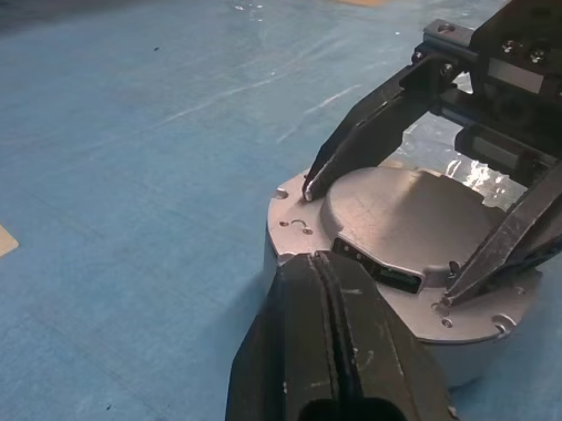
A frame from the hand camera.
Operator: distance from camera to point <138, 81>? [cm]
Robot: 35.3 centimeters
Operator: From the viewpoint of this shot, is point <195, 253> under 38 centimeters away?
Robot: yes
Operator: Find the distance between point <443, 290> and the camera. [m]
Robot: 0.127 meters
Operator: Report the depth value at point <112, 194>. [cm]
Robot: 22.7 centimeters
